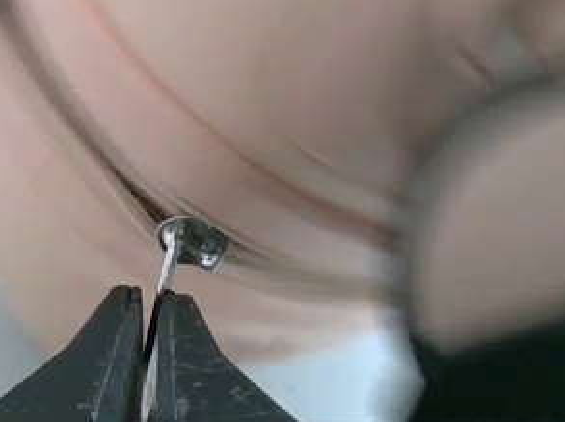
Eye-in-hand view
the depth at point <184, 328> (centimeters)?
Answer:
11.8
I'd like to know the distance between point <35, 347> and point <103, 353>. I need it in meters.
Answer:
0.156
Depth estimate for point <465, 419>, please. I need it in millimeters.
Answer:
93
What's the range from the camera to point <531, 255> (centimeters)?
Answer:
10.0
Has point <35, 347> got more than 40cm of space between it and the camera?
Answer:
No.
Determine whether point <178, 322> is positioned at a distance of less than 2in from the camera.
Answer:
No.
